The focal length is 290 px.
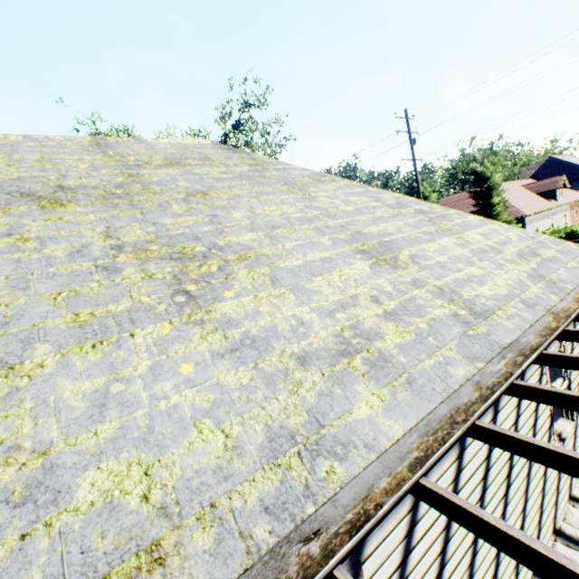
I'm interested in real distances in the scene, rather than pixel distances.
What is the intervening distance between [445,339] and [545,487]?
3478 millimetres

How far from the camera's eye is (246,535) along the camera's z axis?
148 cm

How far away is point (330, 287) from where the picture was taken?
10.6 feet

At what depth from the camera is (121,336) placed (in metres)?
2.26

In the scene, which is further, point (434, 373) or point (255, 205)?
point (255, 205)

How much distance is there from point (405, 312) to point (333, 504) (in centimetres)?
199

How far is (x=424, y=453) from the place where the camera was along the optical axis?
2105 mm

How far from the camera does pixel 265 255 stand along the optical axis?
3.51m

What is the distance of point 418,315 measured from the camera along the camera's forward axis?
3133mm

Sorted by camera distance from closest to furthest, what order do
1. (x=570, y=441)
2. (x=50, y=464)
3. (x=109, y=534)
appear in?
(x=109, y=534) → (x=50, y=464) → (x=570, y=441)

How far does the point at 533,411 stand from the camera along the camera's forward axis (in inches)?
158

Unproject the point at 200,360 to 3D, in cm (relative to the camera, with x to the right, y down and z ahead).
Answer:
(-68, 55, 222)

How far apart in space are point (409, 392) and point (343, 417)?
0.65 metres

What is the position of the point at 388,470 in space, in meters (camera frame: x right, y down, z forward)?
(0.68, 1.25, 2.00)

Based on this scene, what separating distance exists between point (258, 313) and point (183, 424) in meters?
1.15

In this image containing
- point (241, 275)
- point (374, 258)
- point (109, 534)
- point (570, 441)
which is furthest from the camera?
point (570, 441)

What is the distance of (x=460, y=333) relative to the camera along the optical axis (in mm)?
3023

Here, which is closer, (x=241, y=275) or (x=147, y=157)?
(x=241, y=275)

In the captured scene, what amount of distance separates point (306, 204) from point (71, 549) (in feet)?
15.4

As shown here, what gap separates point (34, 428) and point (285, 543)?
157cm

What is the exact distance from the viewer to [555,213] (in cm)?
3484

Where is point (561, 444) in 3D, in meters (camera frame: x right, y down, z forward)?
(4.30, 2.45, 4.57)

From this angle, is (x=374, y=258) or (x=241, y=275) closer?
(x=241, y=275)
